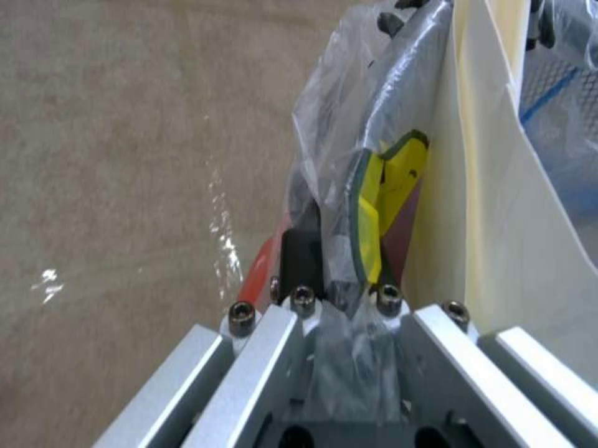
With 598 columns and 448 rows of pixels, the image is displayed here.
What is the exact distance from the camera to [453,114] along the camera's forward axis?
0.422 ft

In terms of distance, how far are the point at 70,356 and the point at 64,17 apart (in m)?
0.62

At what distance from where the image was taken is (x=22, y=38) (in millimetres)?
634

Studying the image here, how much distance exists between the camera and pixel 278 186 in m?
0.63

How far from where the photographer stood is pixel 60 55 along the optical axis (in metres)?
0.64

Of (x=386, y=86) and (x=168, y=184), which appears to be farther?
(x=168, y=184)

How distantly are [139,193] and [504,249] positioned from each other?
22.04 inches

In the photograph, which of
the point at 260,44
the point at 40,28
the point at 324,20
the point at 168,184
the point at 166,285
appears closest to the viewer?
the point at 166,285

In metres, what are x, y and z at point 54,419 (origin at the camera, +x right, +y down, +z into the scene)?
(-0.299, 0.180, 0.370)

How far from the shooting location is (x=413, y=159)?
138 mm

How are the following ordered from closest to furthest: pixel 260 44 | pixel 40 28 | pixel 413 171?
pixel 413 171
pixel 40 28
pixel 260 44

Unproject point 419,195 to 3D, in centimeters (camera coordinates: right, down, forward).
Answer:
(5.9, -1.0, 14.9)

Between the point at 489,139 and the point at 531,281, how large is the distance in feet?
0.15

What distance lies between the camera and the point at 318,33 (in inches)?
37.66

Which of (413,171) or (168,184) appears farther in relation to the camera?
(168,184)

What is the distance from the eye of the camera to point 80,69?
0.64 m

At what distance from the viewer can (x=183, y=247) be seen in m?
0.52

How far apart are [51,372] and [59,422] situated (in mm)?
51

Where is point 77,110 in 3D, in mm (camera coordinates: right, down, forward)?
(-433, -166, 591)

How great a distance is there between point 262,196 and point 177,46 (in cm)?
40.4

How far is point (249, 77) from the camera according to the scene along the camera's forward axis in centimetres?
77.0

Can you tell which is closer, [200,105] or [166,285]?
[166,285]

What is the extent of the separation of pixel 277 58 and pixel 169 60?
0.923 feet
